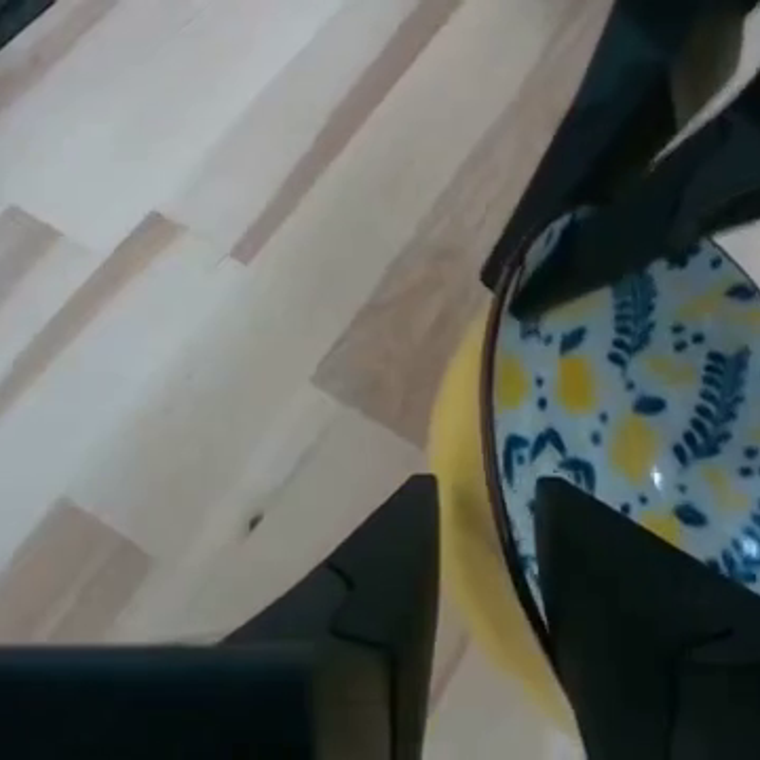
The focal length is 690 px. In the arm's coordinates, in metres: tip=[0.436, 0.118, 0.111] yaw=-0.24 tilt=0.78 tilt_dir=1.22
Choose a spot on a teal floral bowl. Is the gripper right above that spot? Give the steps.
Teal floral bowl: at (659, 404)
Going straight down, the gripper lands at: (411, 592)
Gap right in the image: about 0.057 m
Gap up in the image: about 0.040 m
Image right, in the arm's axes = (cos(yaw), sin(yaw)) = (cos(-0.24), sin(-0.24)) = (0.971, -0.238)
Image up, in the arm's axes = (-sin(yaw), cos(yaw)) = (0.238, 0.971)
Move = gap right * image right + gap up * image up = 0.057 * (0.971, -0.238) + 0.040 * (0.238, 0.971) = (0.065, 0.025) m
New position = tip + move = (0.436, 0.118) + (0.065, 0.025) = (0.501, 0.143) m
Length of the move = sqrt(0.065^2 + 0.025^2) = 0.070 m
Lined up (within 0.02 m)? 0.070 >= 0.02, so no
